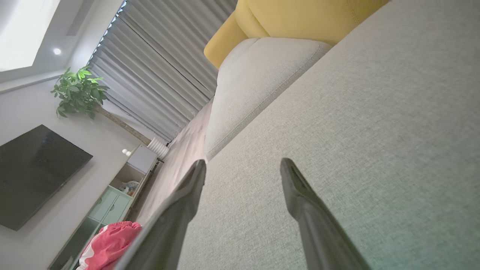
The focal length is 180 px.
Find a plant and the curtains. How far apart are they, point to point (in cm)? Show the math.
Plant: at (77, 92), depth ≈ 264.3 cm
Curtains: at (161, 71), depth ≈ 343.1 cm
Gap in the image plane ≈ 112.1 cm
Depth gap = 343.1 - 264.3 = 78.8 cm
Straight-line distance = √(gap in the image plane² + depth gap²) = √(112.1² + 78.8²) = 137.0 cm
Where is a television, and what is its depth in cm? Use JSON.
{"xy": [33, 176], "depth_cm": 185.8}
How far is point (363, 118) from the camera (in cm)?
19.2
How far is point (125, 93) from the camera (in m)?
3.574
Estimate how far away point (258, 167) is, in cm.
26.9
